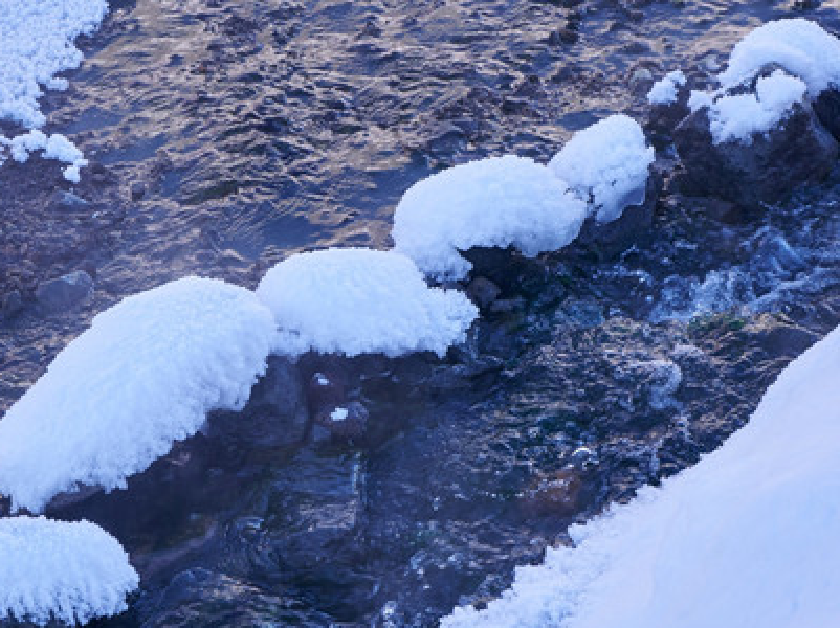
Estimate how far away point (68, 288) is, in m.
6.754
